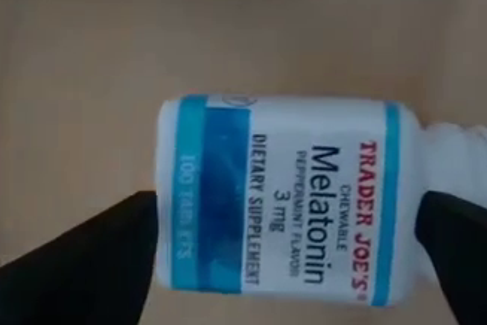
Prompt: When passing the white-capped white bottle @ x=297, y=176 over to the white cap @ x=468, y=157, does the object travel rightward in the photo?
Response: yes

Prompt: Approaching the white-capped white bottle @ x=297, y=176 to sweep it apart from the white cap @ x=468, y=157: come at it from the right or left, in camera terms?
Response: right

